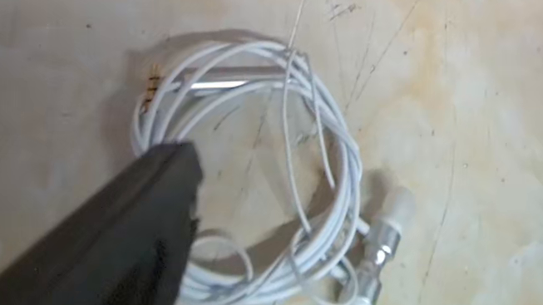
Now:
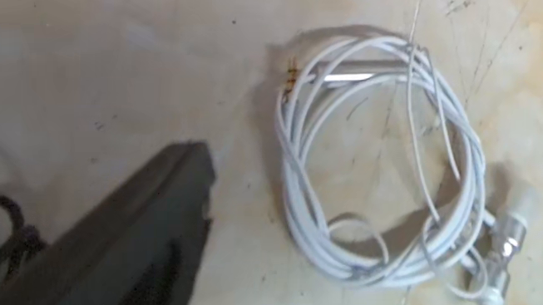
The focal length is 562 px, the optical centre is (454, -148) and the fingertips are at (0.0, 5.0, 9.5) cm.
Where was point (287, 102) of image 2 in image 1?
[146, 112]
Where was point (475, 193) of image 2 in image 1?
[349, 201]
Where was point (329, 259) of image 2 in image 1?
[186, 280]
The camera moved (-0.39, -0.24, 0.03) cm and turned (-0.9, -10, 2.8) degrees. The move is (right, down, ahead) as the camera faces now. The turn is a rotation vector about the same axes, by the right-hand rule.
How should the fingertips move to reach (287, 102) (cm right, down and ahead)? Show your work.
Match in image 1: (146, 112)
Lens distortion: small, but non-square pixels can throw off triangulation
Depth: about 18.8 cm
Right of the camera: about -5.6 cm
Down from the camera: about 7.8 cm
Offset = (right, down, depth) - fingertips = (-5.6, 7.8, 18.8) - (0.0, 5.0, 9.5) = (-5.6, 2.8, 9.3) cm
If I closed now, would that point be between the fingertips? no
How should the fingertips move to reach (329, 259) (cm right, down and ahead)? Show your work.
Match in image 1: (186, 280)
Lens distortion: small, but non-square pixels can throw off triangulation
Depth: about 17.5 cm
Right of the camera: about -3.9 cm
Down from the camera: about 11.9 cm
Offset = (right, down, depth) - fingertips = (-3.9, 11.9, 17.5) - (0.0, 5.0, 9.5) = (-3.9, 6.9, 8.0) cm
If I closed now, would that point be between the fingertips? no
